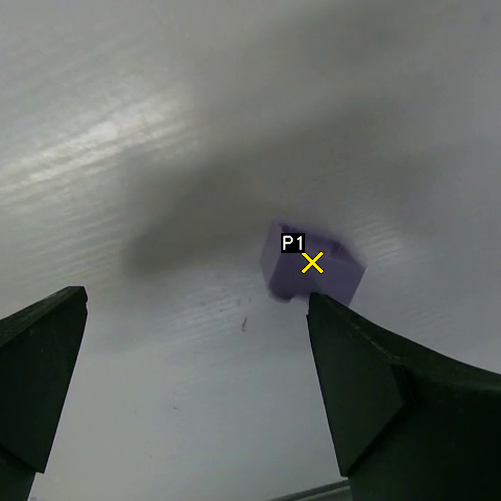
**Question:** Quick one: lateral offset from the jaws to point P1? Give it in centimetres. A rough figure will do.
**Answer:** 4 centimeters to the right

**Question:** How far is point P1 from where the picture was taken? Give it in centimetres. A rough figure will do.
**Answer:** ~15 centimeters

